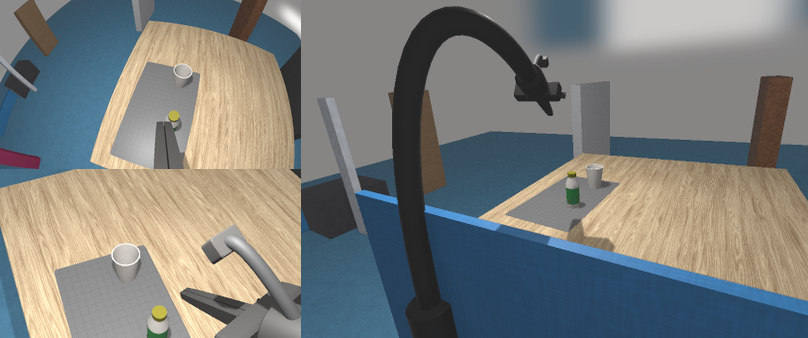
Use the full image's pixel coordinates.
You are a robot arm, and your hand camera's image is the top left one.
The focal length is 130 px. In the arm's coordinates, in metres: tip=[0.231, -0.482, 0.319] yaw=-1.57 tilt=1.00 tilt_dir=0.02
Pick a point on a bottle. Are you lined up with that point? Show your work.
Bottle: pixel (173, 119)
Where the gripper would land if lowered straight down: (160, 149)
Gap right in the picture ≈ 0.036 m
Gap up in the picture ≈ 0.070 m
Picture right, in the arm's axes = (cos(yaw), sin(yaw)) = (cos(-1.57), sin(-1.57)) = (0.001, -1.000)
Picture up, in the arm's axes = (-sin(yaw), cos(yaw)) = (1.000, 0.001)
Move = gap right × picture right + gap up × picture up = 0.036 × (0.001, -1.000) + 0.070 × (1.000, 0.001) = (0.070, -0.036) m
New position = tip + move = (0.231, -0.482) + (0.070, -0.036) = (0.301, -0.518) m
Length of the move = √(0.070² + (-0.036)²) = 0.079 m
Lined up (within 0.02 m)? 0.079 ≥ 0.02, so no
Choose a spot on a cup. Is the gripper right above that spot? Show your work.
Cup: pixel (182, 73)
Where the gripper would land if lowered straight down: (160, 149)
Gap right in the picture ≈ 0.095 m
Gap up in the picture ≈ 0.290 m
Picture right, in the arm's axes = (cos(yaw), sin(yaw)) = (cos(-1.57), sin(-1.57)) = (0.001, -1.000)
Picture up, in the arm's axes = (-sin(yaw), cos(yaw)) = (1.000, 0.001)
Move = gap right × picture right + gap up × picture up = 0.095 × (0.001, -1.000) + 0.290 × (1.000, 0.001) = (0.290, -0.095) m
New position = tip + move = (0.231, -0.482) + (0.290, -0.095) = (0.521, -0.577) m
Length of the move = √(0.290² + (-0.095)²) = 0.305 m
Lined up (within 0.02 m)? 0.305 ≥ 0.02, so no
